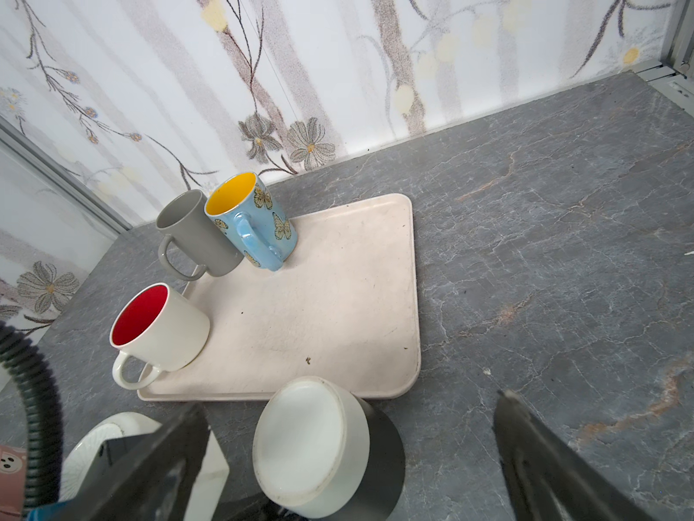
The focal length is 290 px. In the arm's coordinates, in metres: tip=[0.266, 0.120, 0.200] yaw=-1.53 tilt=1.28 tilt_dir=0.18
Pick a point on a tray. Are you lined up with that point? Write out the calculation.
Tray: at (325, 317)
Where the gripper would land if lowered straight down: (449, 499)
Error right in the image ~ -0.106 m
Error up in the image ~ 0.168 m
Image right, in the arm's axes = (cos(yaw), sin(yaw)) = (cos(-1.53), sin(-1.53)) = (0.041, -0.999)
Image up, in the arm's axes = (-sin(yaw), cos(yaw)) = (0.999, 0.041)
Move = error right * image right + error up * image up = -0.106 * (0.041, -0.999) + 0.168 * (0.999, 0.041) = (0.163, 0.113) m
Target = tip + move = (0.266, 0.120) + (0.163, 0.113) = (0.429, 0.233) m
Length of the move = sqrt(0.163**2 + 0.113**2) = 0.198 m
Lined up (within 0.02 m)? 0.198 >= 0.02, so no
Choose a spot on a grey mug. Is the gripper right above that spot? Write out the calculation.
Grey mug: at (183, 221)
Where the gripper would land if lowered straight down: (449, 499)
Error right in the image ~ -0.275 m
Error up in the image ~ 0.288 m
Image right, in the arm's axes = (cos(yaw), sin(yaw)) = (cos(-1.53), sin(-1.53)) = (0.041, -0.999)
Image up, in the arm's axes = (-sin(yaw), cos(yaw)) = (0.999, 0.041)
Move = error right * image right + error up * image up = -0.275 * (0.041, -0.999) + 0.288 * (0.999, 0.041) = (0.276, 0.287) m
Target = tip + move = (0.266, 0.120) + (0.276, 0.287) = (0.542, 0.407) m
Length of the move = sqrt(0.276**2 + 0.287**2) = 0.398 m
Lined up (within 0.02 m)? 0.398 >= 0.02, so no
